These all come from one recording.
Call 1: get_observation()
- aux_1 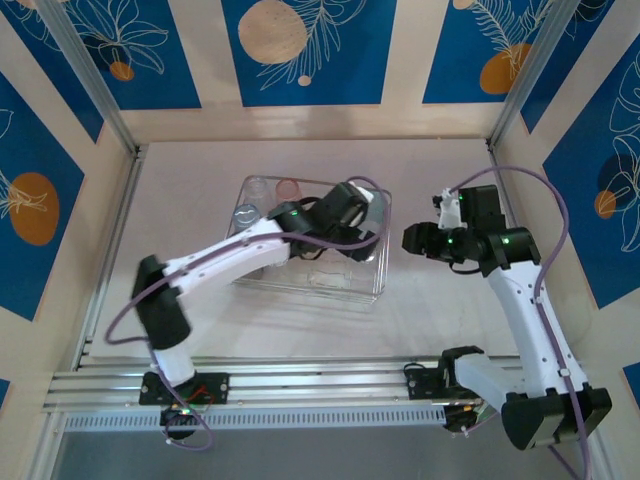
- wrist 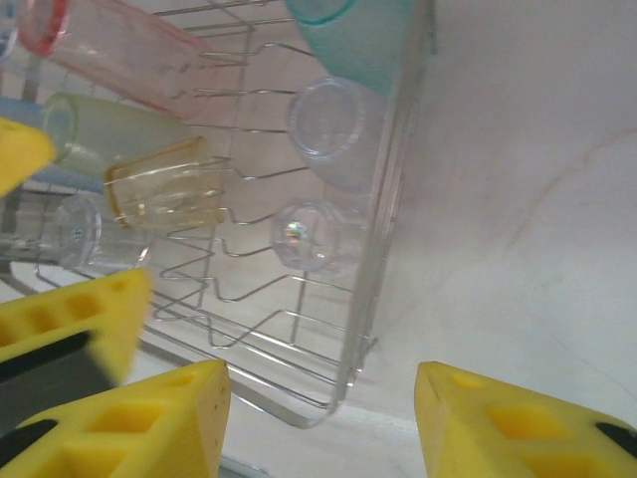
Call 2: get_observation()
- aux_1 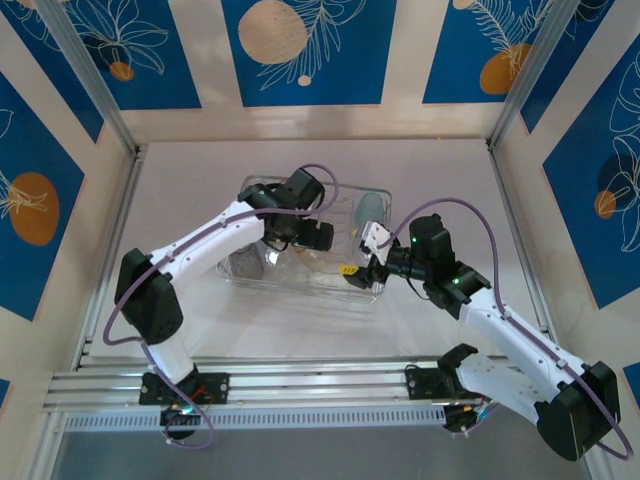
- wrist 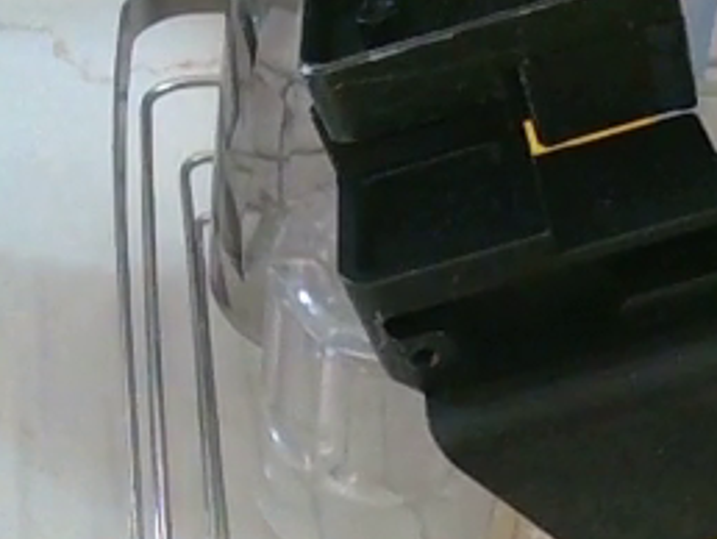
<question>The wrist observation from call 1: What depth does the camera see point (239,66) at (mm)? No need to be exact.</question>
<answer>402</answer>
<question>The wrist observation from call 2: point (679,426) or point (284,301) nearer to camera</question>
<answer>point (679,426)</answer>
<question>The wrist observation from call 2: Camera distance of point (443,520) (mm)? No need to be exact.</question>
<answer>354</answer>
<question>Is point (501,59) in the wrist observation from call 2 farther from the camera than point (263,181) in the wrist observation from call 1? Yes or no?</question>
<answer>No</answer>
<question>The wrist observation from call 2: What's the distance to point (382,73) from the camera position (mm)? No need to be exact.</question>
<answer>125</answer>
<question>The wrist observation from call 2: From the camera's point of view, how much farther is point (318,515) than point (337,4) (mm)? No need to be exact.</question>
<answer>218</answer>
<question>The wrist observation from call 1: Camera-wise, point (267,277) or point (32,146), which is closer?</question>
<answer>point (32,146)</answer>
